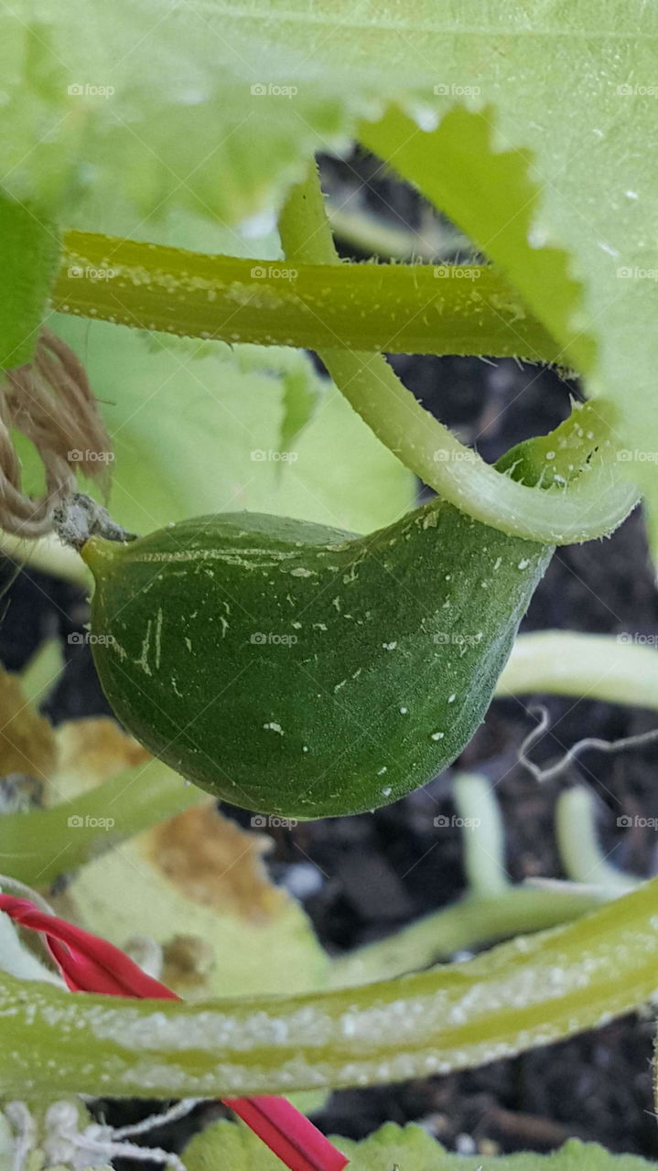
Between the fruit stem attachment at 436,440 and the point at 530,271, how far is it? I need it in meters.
0.06 m
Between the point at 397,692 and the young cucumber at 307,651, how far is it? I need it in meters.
0.02 m
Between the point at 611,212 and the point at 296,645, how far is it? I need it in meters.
0.13 m
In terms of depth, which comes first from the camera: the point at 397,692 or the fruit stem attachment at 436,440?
The fruit stem attachment at 436,440 sits closer.
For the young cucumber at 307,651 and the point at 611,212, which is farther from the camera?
The farther one is the young cucumber at 307,651.
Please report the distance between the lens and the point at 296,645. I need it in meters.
Estimated at 0.31 m.
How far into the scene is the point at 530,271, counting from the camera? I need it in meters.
The depth is 0.21 m.
